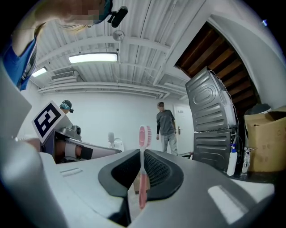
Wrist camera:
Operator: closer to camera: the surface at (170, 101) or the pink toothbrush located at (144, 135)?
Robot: the pink toothbrush located at (144, 135)
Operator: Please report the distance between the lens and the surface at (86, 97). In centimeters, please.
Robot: 202.7 centimeters
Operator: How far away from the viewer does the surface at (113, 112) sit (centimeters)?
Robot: 210.9 centimeters
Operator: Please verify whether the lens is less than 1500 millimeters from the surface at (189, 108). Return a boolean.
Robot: false
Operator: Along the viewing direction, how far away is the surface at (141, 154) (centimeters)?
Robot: 9.7 centimeters
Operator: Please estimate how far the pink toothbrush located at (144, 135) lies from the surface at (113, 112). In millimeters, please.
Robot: 2247 millimeters
